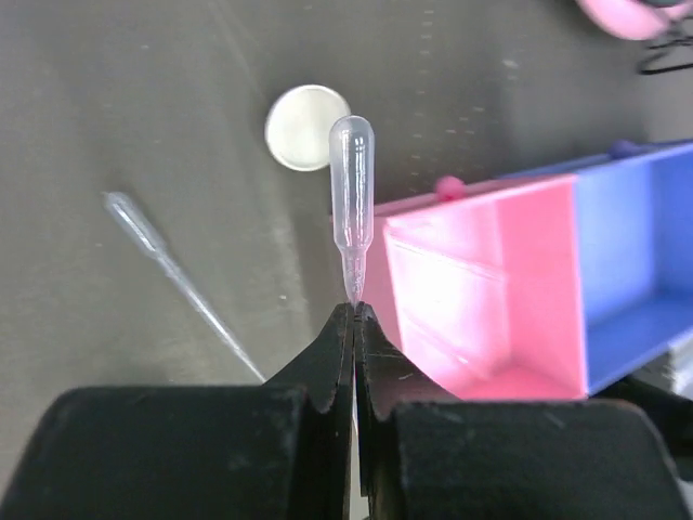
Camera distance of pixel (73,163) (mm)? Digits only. 216
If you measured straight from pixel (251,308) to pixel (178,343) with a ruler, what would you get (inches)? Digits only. 1.9
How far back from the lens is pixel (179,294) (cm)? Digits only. 24.7
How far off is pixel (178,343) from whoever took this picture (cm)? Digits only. 25.0
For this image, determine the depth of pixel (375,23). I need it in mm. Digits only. 281
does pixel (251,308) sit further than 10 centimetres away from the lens yes
